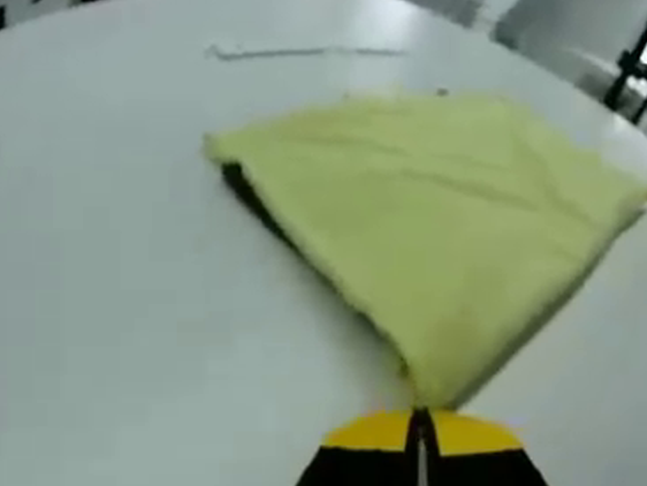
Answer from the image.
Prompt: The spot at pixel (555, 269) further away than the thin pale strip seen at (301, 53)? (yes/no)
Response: No

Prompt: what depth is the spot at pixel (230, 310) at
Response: 6.1 in

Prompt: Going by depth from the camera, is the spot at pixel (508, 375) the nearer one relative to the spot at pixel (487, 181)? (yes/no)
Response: Yes

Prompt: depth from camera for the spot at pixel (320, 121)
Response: 10.4 in

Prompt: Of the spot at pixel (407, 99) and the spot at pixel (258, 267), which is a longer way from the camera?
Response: The spot at pixel (407, 99)

